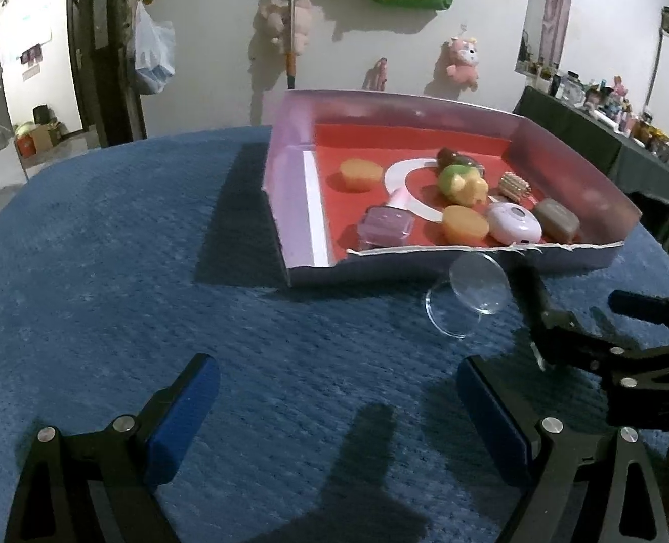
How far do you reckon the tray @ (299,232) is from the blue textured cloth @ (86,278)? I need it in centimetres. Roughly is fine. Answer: It's about 17 centimeters.
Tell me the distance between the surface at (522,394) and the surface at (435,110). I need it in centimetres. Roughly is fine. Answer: My estimate is 31 centimeters.
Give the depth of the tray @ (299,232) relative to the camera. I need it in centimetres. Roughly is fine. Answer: I'd estimate 22 centimeters.
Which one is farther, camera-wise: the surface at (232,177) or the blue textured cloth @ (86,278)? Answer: The surface at (232,177) is farther.
